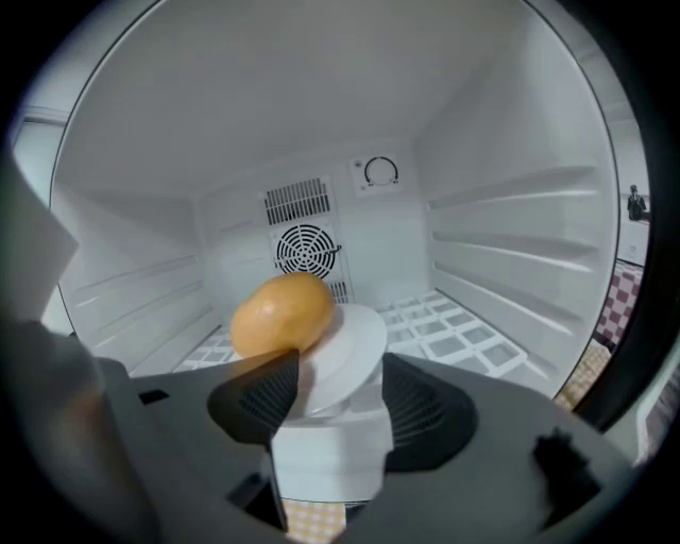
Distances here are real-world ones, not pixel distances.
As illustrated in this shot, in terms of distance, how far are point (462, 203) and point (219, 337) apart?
345mm

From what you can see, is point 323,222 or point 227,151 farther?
point 323,222

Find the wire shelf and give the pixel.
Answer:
[456,328]

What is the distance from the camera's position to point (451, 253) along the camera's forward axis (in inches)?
6.63

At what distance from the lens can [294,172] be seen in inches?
7.57

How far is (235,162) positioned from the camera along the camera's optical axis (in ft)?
0.482

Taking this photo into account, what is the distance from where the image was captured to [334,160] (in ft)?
0.620

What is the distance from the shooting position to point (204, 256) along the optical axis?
21.0cm

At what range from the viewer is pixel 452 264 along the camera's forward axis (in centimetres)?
17.0

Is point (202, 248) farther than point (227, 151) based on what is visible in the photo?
Yes

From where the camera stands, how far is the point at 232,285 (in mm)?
226

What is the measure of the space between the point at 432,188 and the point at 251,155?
0.720 feet

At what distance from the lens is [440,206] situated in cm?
16.7

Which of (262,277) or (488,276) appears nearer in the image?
(488,276)

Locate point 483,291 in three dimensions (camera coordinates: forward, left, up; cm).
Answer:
(12.4, -13.6, -1.9)

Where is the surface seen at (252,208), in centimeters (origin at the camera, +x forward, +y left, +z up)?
(20.3, 12.8, 8.9)

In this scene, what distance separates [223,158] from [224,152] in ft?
0.044

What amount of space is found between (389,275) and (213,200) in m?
0.290

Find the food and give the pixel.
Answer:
[282, 313]
